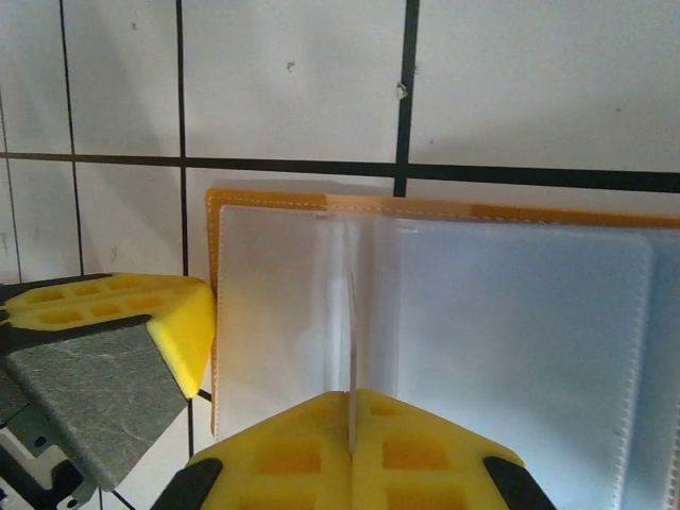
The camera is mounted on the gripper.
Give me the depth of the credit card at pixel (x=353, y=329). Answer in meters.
0.124 meters.
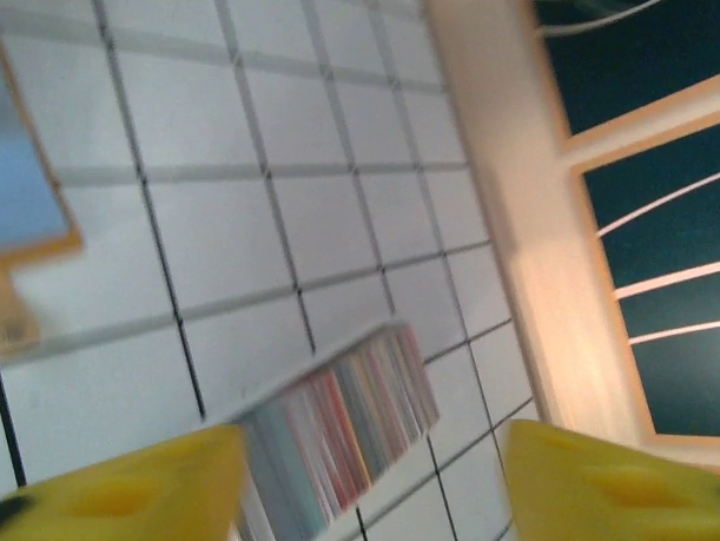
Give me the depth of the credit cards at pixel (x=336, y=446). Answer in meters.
0.301 meters.
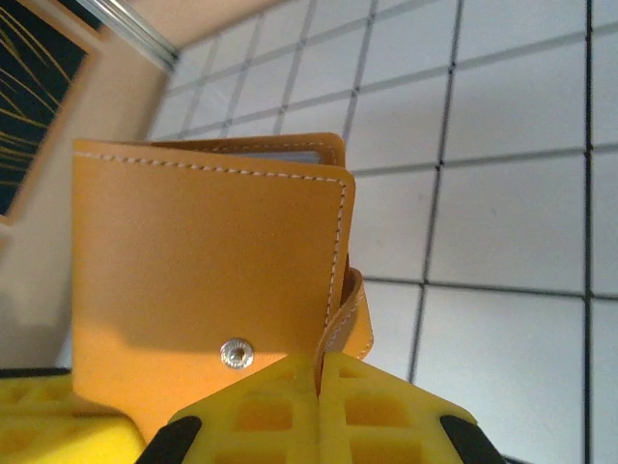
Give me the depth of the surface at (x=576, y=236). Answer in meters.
0.238 meters.
